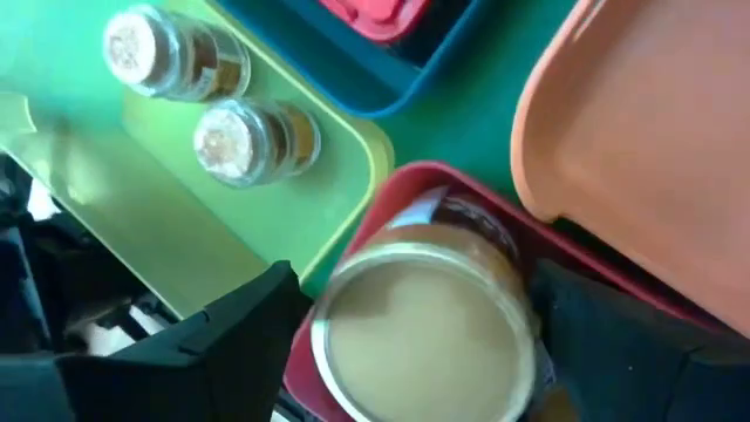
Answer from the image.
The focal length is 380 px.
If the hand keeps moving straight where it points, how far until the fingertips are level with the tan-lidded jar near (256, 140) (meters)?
0.071 m.

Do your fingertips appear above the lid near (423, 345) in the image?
Yes.

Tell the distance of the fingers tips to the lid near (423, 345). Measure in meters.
0.018 m.

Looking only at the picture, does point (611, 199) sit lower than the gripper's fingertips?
No.

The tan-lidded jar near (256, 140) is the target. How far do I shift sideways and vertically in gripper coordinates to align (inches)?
2.5 in to the left and 1.2 in up.

